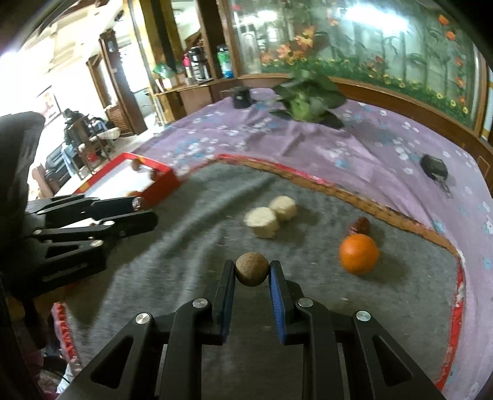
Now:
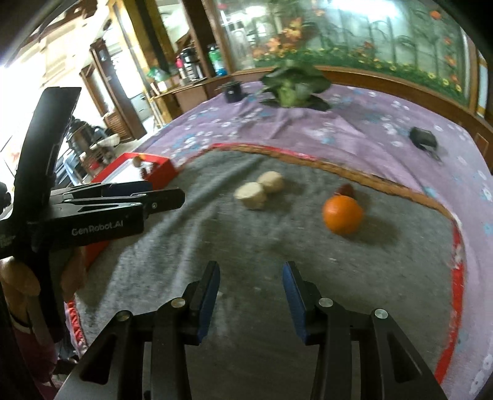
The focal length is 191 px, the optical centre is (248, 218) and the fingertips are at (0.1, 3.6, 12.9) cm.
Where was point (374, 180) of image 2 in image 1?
[389, 214]
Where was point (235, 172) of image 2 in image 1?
[244, 191]
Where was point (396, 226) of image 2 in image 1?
[407, 264]
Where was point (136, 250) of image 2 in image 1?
[133, 269]
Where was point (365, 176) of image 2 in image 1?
[380, 208]
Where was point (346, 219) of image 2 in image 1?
[364, 261]
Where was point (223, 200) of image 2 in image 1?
[230, 223]
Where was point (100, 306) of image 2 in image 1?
[94, 324]
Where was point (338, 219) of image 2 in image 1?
[356, 261]
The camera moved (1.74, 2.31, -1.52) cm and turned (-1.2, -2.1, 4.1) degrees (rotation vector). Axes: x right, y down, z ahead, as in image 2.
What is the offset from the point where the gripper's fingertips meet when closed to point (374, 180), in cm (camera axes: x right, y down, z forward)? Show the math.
Match in image 1: (389, 214)
Lens distortion: too large to triangulate
Depth by eye ≈ 17.6 cm
Right of the camera ≈ 14.1 cm
Down from the camera ≈ -4.3 cm
Offset = (right, down, depth) - fingertips = (14.1, -4.3, 17.6) - (0.1, 3.6, 12.9) = (14.0, -7.9, 4.7) cm
If I closed now, would that point be between the fingertips? no
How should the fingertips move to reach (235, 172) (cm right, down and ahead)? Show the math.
Match in image 1: (244, 191)
Lens distortion: too large to triangulate
Depth by eye ≈ 23.6 cm
Right of the camera ≈ -1.6 cm
Down from the camera ≈ -5.9 cm
Offset = (right, down, depth) - fingertips = (-1.6, -5.9, 23.6) - (0.1, 3.6, 12.9) = (-1.7, -9.5, 10.7) cm
If I closed now, would that point be between the fingertips? no
